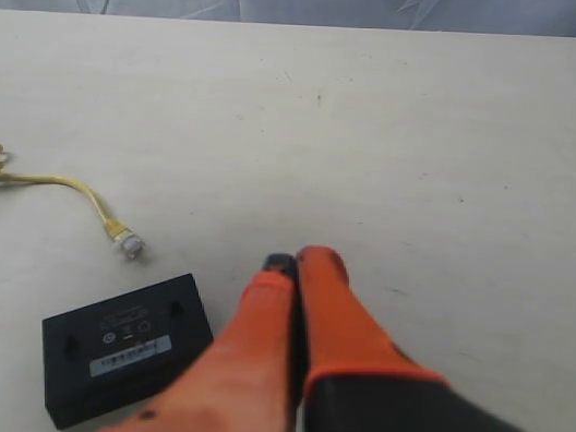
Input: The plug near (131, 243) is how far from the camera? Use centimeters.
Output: The depth is 36.7 cm.
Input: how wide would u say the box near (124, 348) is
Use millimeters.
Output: My estimate is 58 mm.
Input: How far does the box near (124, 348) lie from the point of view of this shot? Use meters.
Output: 0.281 m.
